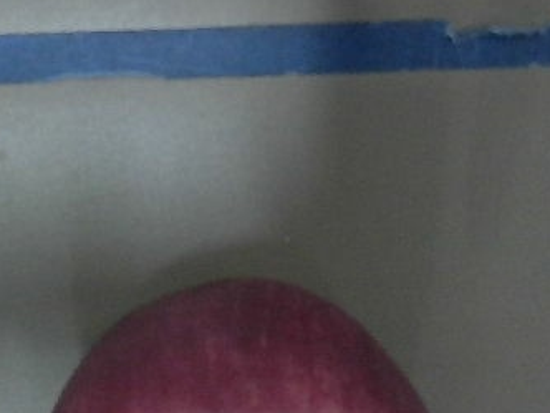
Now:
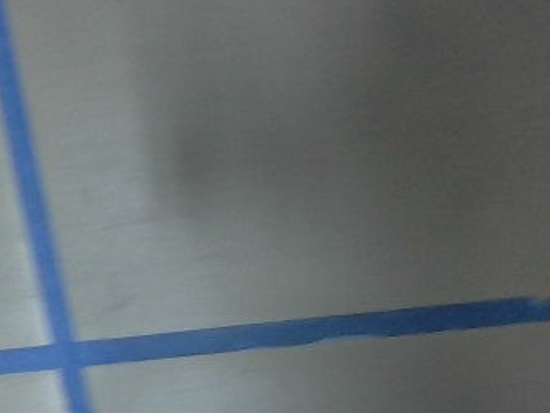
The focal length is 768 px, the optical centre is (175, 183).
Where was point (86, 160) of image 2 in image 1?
out of view
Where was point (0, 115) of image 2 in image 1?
out of view
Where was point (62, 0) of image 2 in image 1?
out of view
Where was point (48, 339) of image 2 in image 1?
out of view
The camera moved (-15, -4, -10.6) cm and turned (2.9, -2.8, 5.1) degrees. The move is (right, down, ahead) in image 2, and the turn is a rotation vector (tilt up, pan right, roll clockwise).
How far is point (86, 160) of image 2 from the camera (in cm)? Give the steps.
Match in image 1: out of view, so can't triangulate
Estimated depth ≈ 27.1 cm
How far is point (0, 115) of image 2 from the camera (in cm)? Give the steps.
Match in image 1: out of view, so can't triangulate
Estimated depth ≈ 27.1 cm
